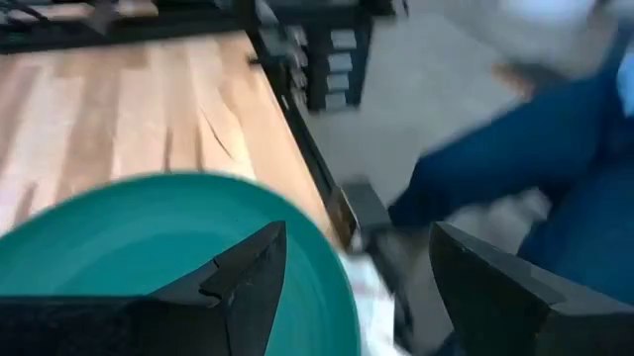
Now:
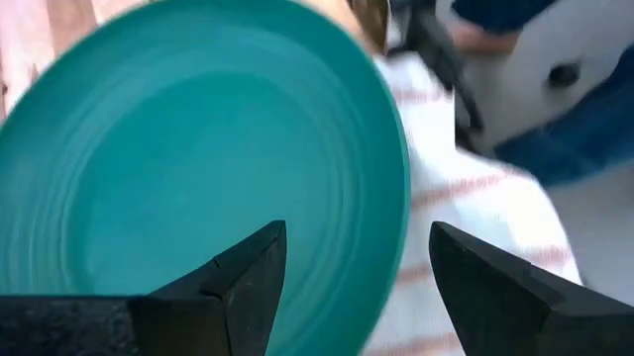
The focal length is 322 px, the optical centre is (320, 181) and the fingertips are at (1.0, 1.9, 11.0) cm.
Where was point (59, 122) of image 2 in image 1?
[62, 240]
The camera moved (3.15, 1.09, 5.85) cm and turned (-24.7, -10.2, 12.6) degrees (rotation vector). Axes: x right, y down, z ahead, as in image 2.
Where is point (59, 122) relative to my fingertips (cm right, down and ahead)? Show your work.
In image 1: (62, 240)
Lens distortion: small
Corrected for the turn = (62, 240) rotated by (24.7, 10.2, -12.6) degrees = (150, 144)
Shift in x = 150 - 59 = 91 px
Pixels from centre = 150 - 320 = -170 px
Depth = (focal length * move right - pixels from centre * move ahead) / shift = (322 * 3.15 - (-170) * 5.85) / 91 = (1014.3 - (-994.5)) / 91 = 2008.8 / 91 = 22.1 cm
Right of the camera ≈ -18.2 cm
Down from the camera ≈ -4.1 cm
Offset = (right, down, depth) - fingertips = (-18.2, -4.1, 22.1) - (1.0, 1.9, 11.0) = (-19.2, -6.0, 11.1) cm
If I closed now, would that point be between the fingertips? no
